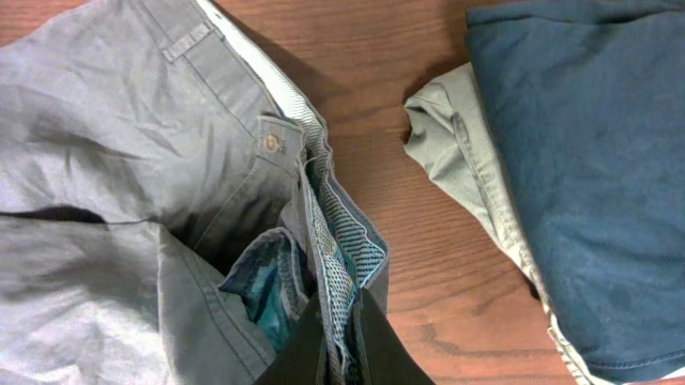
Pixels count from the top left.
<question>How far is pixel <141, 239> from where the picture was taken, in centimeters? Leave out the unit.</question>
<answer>29</answer>
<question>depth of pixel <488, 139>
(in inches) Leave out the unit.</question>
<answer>11</answer>
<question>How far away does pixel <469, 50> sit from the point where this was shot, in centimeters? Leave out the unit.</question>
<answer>27</answer>
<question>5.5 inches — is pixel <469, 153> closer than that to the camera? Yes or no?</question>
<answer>no</answer>
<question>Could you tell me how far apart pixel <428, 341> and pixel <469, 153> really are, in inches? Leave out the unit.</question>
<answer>7</answer>
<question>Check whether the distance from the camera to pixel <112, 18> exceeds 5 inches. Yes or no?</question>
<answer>yes</answer>
